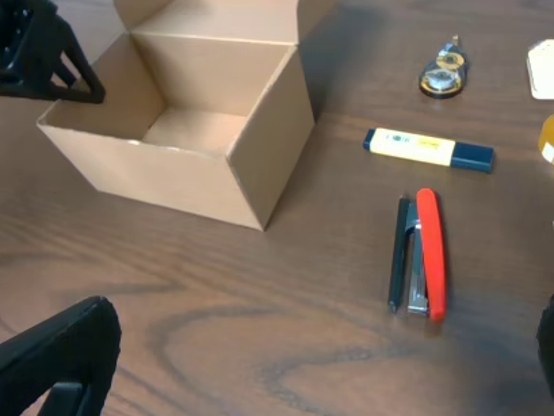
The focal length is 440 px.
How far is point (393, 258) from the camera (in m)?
0.343
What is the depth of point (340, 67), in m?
0.512
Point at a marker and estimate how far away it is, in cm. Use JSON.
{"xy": [444, 152], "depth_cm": 38.9}
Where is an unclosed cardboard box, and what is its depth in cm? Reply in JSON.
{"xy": [235, 25], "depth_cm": 42.9}
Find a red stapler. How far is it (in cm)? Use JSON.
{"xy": [417, 220], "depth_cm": 34.7}
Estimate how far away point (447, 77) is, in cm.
45.3
